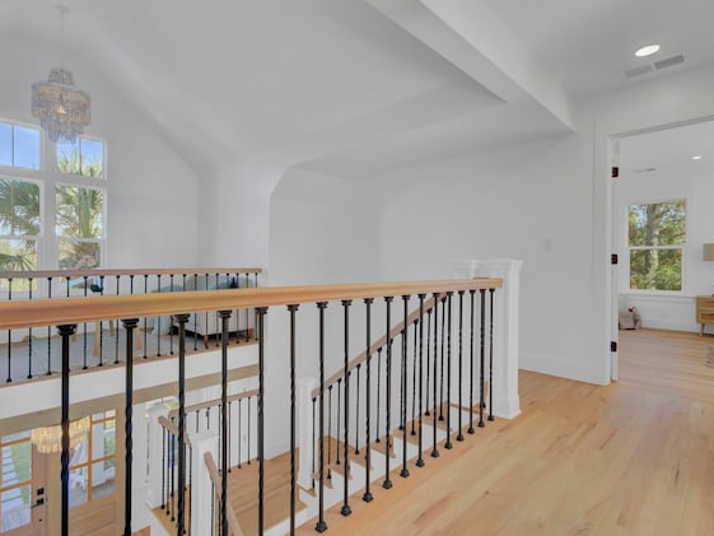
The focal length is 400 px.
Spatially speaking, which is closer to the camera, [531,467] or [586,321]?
[531,467]

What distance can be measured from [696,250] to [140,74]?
8214mm

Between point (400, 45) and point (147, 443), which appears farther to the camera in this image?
point (147, 443)

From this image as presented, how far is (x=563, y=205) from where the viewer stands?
142 inches

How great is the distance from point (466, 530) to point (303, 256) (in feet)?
14.8

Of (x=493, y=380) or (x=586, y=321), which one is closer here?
(x=493, y=380)

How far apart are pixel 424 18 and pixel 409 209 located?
9.76 feet

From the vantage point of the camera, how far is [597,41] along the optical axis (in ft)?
8.80

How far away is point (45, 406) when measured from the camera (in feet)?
12.0

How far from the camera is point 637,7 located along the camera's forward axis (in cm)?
232

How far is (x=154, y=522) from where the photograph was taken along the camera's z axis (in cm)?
390

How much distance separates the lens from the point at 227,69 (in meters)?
4.29

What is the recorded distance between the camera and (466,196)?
14.2 feet

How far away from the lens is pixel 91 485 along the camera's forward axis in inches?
196

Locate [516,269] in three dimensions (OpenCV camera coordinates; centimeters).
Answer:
(104, 1, 261)

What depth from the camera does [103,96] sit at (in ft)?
19.6

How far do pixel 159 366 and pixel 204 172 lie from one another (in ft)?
11.5

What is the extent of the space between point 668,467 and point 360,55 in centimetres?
345

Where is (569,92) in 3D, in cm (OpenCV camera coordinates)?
(181, -150, 339)

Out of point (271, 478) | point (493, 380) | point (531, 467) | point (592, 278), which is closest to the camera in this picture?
point (531, 467)

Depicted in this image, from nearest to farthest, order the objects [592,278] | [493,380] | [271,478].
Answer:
[493,380], [592,278], [271,478]

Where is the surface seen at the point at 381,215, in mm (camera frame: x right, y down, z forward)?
(321, -686, 5275)

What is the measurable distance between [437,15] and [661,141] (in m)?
4.28
